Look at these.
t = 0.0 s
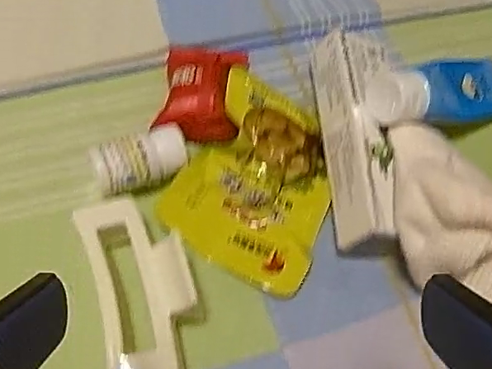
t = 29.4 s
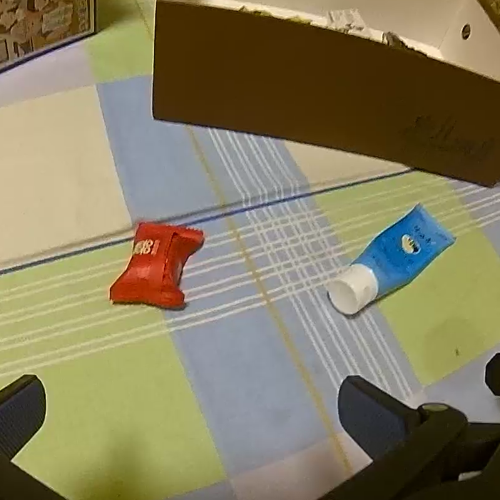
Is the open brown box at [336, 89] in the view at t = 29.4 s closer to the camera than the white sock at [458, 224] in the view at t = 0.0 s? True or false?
False
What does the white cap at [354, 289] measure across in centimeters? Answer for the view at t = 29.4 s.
3.6
